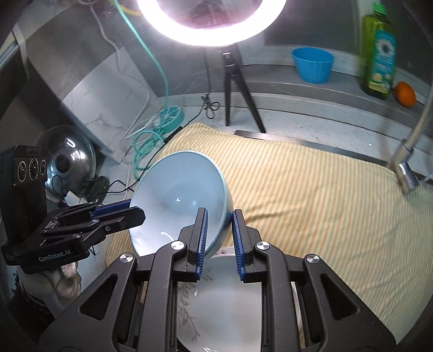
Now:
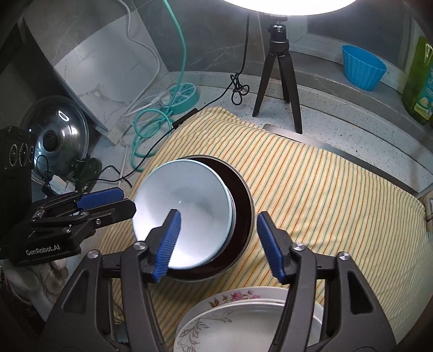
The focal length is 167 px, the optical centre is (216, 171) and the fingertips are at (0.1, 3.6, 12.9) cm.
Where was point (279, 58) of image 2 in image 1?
[233, 77]
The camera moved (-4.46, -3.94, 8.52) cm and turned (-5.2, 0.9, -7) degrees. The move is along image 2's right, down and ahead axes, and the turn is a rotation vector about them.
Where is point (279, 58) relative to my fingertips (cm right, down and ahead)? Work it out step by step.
In image 1: (233, 77)
Lens distortion: too large to triangulate
Estimated depth ~ 20.5 cm
Right of the camera ~ 9.8 cm
Down from the camera ~ -17.6 cm
Offset = (right, down, depth) - fingertips = (9.8, -17.6, 20.5) - (0.1, 3.6, 12.9) = (9.7, -21.2, 7.6) cm
Would closing now pinch that exact spot? no
